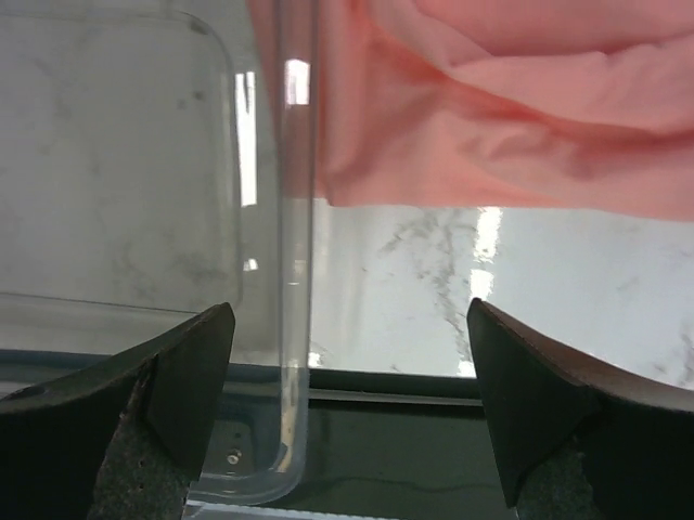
In this image, is the surface at x=288, y=244 over 14 cm away from the camera? Answer yes or no.
Yes.

In this image, is the surface at x=126, y=477 over 3.3 cm away from the camera? Answer yes or no.
Yes.

In this image, is the surface at x=525, y=255 over 20 cm away from the camera? Answer yes or no.
Yes.

In this image, is the surface at x=343, y=87 over 36 cm away from the camera? Answer yes or no.
No.

